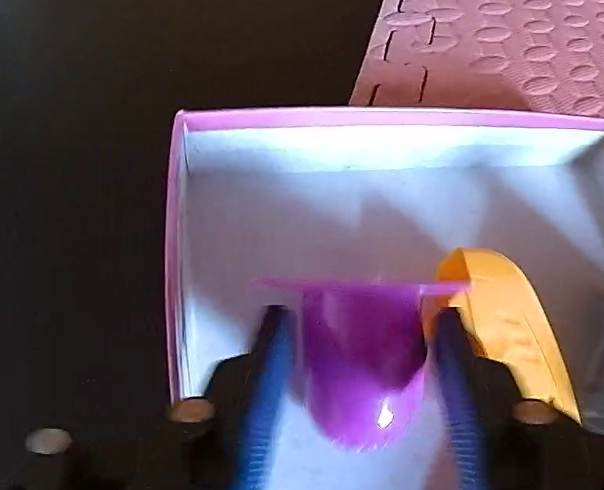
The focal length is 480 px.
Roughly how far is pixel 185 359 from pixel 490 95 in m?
0.18

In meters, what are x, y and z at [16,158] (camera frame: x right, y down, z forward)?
(-0.143, -0.038, 0.206)

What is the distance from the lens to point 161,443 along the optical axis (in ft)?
0.24

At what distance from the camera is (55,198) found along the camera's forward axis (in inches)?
7.72

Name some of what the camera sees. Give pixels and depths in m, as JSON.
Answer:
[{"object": "purple cup", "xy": [361, 361], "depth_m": 0.113}, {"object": "pink-rimmed tray", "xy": [402, 120], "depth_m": 0.158}]

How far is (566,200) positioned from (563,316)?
2.18 inches

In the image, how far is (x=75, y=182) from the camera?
0.20 meters

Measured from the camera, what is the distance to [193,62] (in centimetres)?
24.4

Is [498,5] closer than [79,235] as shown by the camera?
No

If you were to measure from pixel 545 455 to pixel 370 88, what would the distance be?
6.86 inches

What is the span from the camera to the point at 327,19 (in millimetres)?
273

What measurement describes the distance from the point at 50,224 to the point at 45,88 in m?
0.09

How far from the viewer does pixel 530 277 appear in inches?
6.45

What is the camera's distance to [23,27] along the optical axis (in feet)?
0.84

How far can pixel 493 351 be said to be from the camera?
0.12m

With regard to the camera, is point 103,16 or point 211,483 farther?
point 103,16

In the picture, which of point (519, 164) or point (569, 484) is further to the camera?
point (519, 164)

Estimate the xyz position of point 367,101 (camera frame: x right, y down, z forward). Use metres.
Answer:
(0.028, -0.062, 0.201)
